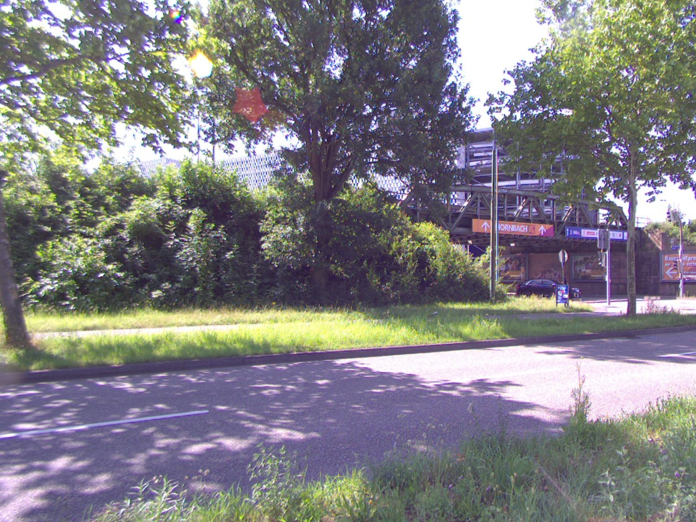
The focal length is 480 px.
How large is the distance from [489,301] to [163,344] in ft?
60.2

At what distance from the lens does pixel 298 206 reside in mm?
24134

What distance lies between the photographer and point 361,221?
2275cm

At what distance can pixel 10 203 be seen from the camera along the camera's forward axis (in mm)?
20648

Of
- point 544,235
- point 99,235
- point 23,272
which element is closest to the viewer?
point 23,272

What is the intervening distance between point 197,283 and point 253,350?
12.2 meters

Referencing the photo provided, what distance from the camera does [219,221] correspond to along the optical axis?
24.6 m

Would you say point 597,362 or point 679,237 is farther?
point 679,237

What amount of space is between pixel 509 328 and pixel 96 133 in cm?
1125

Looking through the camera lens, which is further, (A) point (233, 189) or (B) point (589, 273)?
(B) point (589, 273)

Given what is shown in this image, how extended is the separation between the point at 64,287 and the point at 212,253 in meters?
6.08

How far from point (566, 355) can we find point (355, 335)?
174 inches

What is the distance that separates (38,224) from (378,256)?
610 inches

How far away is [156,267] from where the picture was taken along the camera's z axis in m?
21.0

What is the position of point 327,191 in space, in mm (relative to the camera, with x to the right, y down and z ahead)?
(-963, -3226, 23116)

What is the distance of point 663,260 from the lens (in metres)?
44.0

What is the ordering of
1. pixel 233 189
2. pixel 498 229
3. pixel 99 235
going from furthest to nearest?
pixel 498 229
pixel 233 189
pixel 99 235

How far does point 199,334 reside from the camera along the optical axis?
1060cm

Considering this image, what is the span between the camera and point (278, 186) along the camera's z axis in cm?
2246

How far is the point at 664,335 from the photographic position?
12.4 metres

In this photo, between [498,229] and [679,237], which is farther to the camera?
[679,237]

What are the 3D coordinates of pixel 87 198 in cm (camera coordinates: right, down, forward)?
(-1207, -276, 2338)

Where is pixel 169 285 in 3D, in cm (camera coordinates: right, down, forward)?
(-740, 100, 2069)
